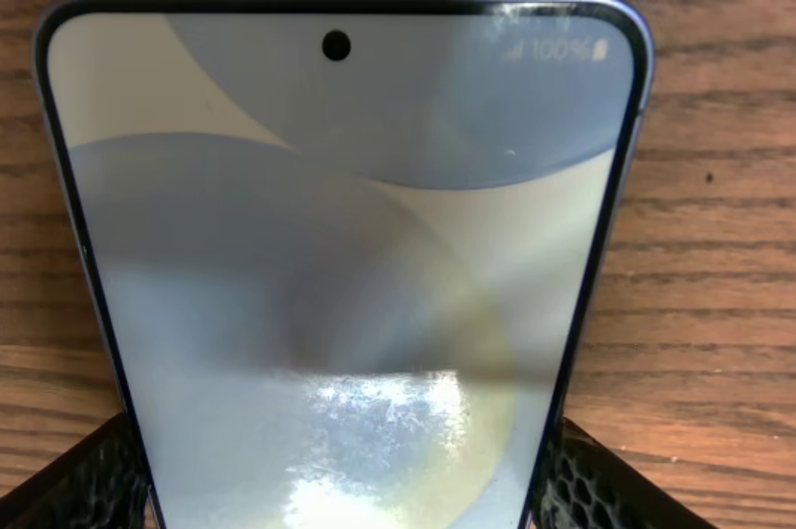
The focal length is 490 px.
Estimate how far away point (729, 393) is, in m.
0.092
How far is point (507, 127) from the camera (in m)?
0.068
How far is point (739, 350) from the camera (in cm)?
8.7
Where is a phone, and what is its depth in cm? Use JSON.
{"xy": [344, 162], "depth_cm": 7.0}
